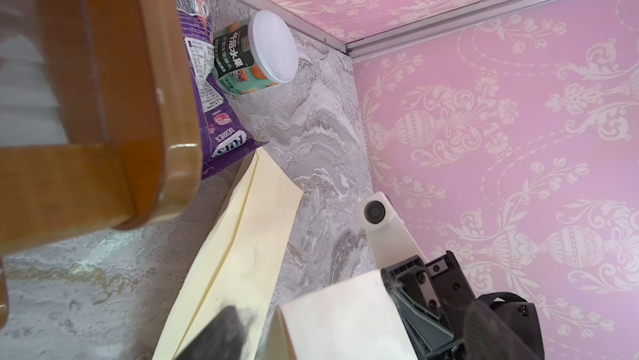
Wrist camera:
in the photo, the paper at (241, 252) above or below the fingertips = above
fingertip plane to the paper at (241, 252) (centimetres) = 16.8
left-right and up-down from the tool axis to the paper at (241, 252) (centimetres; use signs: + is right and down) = -11.7, 14.0
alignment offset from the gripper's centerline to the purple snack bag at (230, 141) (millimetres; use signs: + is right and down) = -114, 30
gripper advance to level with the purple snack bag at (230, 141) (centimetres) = 18.5
